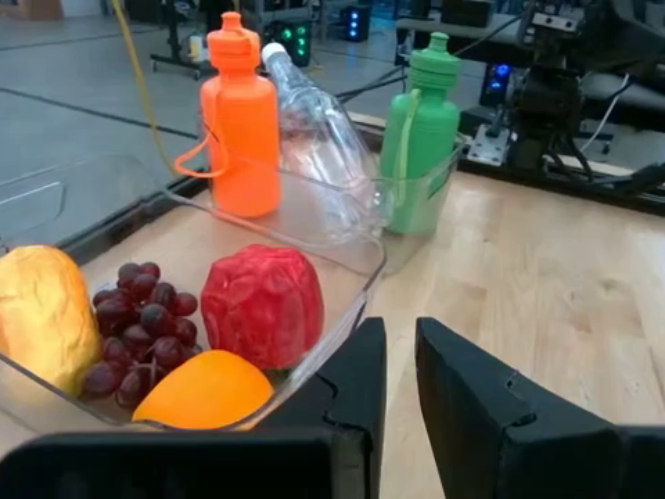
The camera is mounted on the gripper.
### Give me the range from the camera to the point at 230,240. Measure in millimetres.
464 millimetres

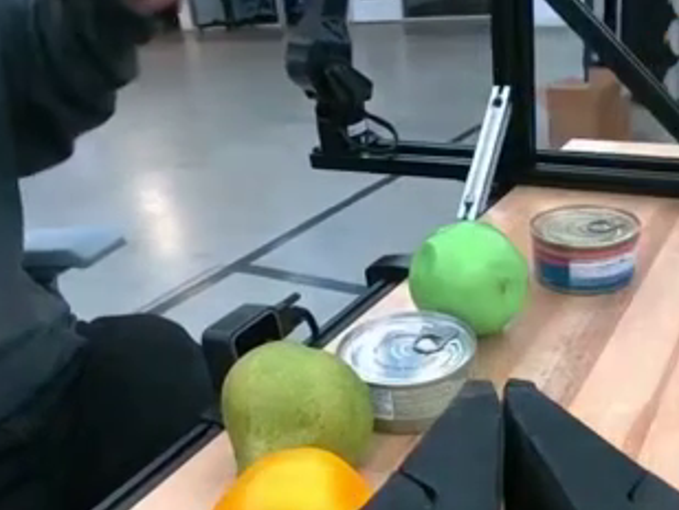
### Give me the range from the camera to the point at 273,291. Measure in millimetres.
2460 millimetres

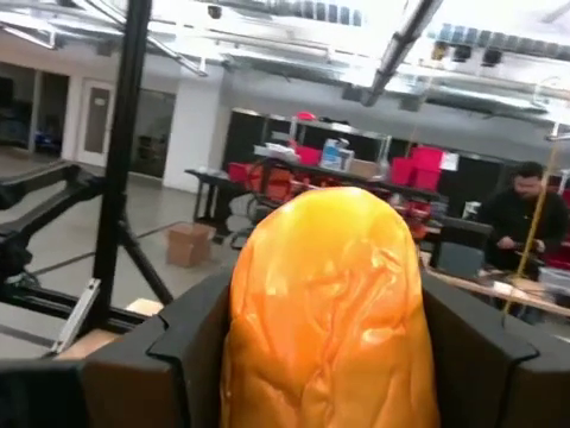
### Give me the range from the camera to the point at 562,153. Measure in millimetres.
4601 millimetres

